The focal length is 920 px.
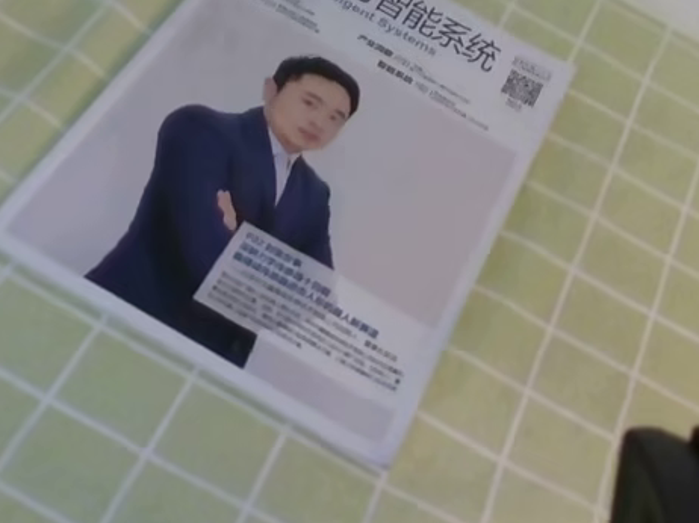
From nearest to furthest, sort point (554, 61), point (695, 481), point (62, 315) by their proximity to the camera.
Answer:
point (695, 481) < point (62, 315) < point (554, 61)

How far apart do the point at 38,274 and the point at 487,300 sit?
21.9cm

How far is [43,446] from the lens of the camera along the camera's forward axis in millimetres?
372

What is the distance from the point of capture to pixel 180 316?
1.364 ft

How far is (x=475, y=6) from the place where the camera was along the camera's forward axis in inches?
22.29

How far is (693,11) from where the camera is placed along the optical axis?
0.60 meters

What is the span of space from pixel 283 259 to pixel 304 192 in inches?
1.63

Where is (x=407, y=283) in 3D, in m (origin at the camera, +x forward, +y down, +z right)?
(0.460, 0.011, 0.029)

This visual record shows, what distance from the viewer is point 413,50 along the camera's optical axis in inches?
21.03

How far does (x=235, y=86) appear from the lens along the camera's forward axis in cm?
48.5

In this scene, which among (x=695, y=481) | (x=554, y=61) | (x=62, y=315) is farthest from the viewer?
(x=554, y=61)

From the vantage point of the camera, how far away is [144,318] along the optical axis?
1.346 feet

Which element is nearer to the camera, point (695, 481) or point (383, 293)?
point (695, 481)

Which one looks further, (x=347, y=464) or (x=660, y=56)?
(x=660, y=56)

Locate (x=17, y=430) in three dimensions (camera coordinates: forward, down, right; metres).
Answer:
(0.372, 0.069, -0.136)

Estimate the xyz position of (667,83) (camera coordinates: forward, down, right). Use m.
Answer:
(0.584, -0.110, 0.197)

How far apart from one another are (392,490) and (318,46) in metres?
0.25

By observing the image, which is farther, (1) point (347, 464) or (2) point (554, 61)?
(2) point (554, 61)

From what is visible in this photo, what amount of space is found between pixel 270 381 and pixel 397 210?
12.0cm

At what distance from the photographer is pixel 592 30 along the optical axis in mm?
586

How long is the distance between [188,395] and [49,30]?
208 mm

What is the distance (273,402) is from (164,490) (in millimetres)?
62

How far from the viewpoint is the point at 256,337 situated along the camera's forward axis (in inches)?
16.60
